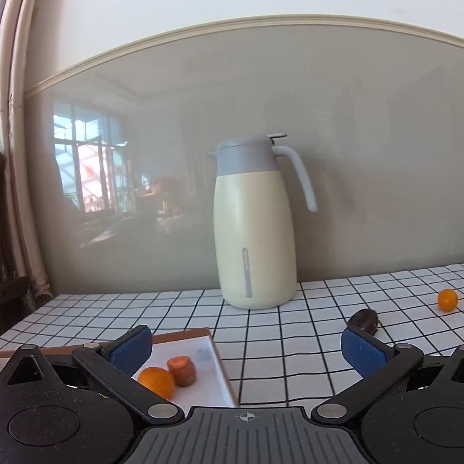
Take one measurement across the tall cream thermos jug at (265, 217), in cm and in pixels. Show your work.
Physical size: about 26.7 cm
Edge pixels: (261, 135), (270, 307)
Size in the image = sqrt((270 - 261)^2 + (307 - 135)^2) = 172 px
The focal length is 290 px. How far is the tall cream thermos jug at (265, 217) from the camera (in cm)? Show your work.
Distance from the camera = focal length * physical size / size in the image = 290 * 26.7 / 172 = 45.0 cm
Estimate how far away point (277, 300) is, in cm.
45.7
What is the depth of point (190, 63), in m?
0.489
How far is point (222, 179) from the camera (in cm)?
43.2
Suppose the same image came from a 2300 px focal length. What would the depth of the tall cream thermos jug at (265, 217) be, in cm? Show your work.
Distance from the camera = focal length * physical size / size in the image = 2300 * 26.7 / 172 = 357.0 cm
